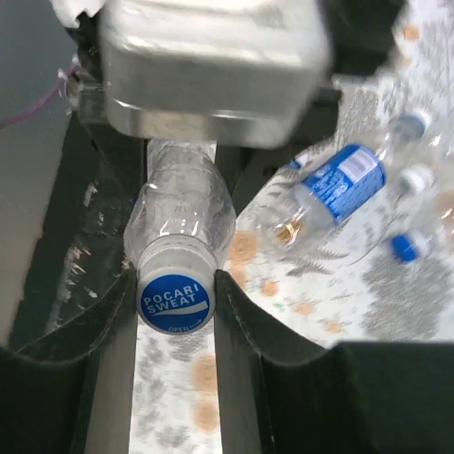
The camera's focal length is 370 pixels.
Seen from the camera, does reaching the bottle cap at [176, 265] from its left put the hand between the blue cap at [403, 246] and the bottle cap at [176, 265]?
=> no
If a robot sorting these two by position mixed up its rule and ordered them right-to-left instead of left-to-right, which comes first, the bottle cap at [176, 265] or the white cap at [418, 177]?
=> the white cap
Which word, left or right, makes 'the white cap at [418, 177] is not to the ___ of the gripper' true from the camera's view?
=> left
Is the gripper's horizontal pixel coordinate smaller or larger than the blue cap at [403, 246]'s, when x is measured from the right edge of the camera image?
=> larger
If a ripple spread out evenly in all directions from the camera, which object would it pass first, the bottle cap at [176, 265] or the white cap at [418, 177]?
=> the bottle cap
